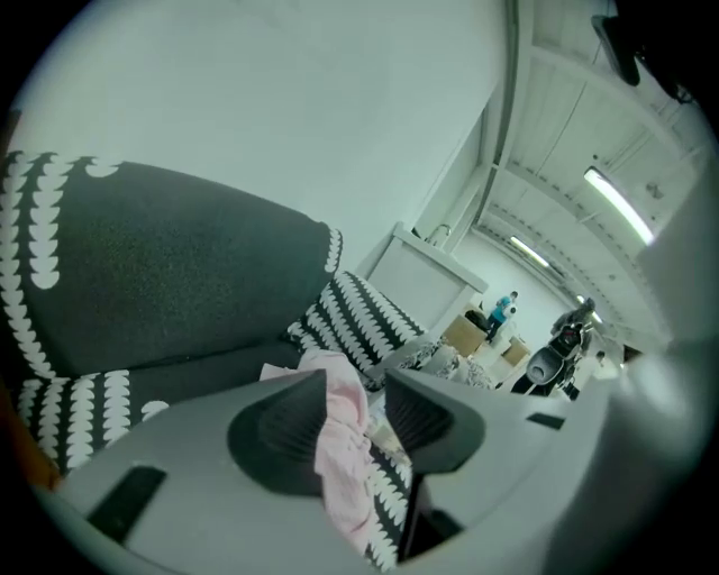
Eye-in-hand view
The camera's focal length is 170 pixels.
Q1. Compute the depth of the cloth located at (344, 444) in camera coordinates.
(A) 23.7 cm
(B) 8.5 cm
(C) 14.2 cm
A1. C

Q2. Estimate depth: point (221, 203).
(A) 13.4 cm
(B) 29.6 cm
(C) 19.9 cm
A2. C

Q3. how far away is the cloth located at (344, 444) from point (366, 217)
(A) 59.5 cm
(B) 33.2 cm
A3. A

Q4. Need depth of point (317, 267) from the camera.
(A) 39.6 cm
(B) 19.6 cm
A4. A

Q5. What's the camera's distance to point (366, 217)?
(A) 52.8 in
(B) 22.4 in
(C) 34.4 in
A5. B

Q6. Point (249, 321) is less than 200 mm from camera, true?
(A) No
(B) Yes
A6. A

